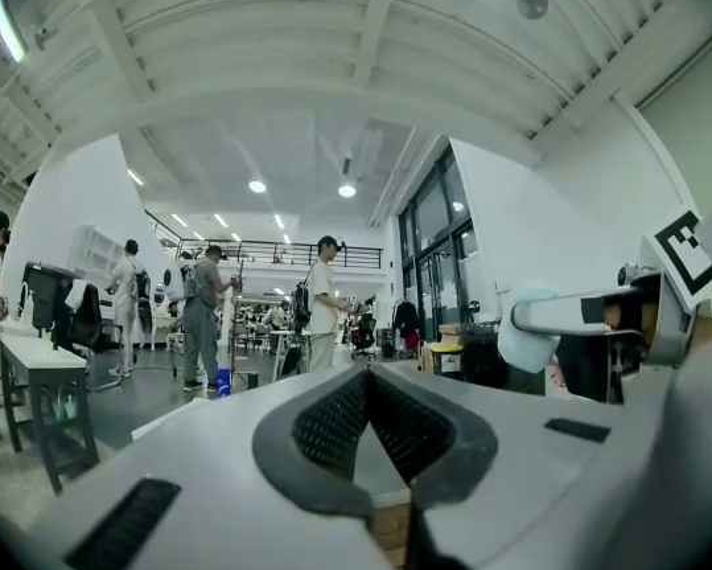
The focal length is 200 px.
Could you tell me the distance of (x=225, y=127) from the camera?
3803 millimetres

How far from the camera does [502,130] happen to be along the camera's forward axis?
4.328 ft

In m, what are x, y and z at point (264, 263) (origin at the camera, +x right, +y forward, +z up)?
(-3.064, 6.394, 0.674)

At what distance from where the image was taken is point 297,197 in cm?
648.3

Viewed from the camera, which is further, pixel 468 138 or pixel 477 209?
pixel 477 209

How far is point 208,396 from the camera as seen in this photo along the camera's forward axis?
1786 mm

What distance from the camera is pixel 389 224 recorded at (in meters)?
6.608

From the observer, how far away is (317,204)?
6.813 metres

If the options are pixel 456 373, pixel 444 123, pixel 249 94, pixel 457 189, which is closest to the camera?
pixel 249 94

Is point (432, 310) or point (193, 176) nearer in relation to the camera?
point (432, 310)

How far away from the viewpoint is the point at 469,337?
1.764 metres

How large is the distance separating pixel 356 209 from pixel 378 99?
6.100 meters

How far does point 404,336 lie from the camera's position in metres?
4.738

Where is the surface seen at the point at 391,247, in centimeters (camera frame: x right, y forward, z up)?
(115.7, 632.7, 119.9)

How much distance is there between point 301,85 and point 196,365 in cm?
295.3

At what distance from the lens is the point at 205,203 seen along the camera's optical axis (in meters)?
6.433

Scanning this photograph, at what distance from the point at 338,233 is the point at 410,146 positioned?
162.55 inches

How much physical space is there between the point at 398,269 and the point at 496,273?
3.861m

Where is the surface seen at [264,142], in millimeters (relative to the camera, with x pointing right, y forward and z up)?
(-2525, 4381, 3794)

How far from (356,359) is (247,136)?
6.503 meters

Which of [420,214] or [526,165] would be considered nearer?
[526,165]

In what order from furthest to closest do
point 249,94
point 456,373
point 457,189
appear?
point 457,189 → point 456,373 → point 249,94

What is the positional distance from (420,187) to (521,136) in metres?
3.827
